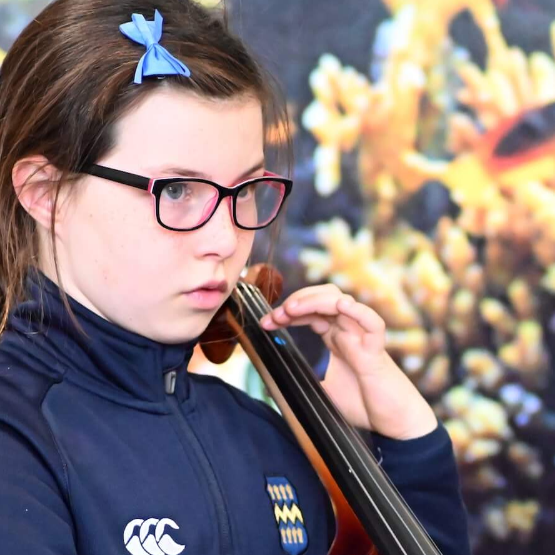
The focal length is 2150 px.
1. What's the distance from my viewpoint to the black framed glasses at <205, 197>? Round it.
4 ft
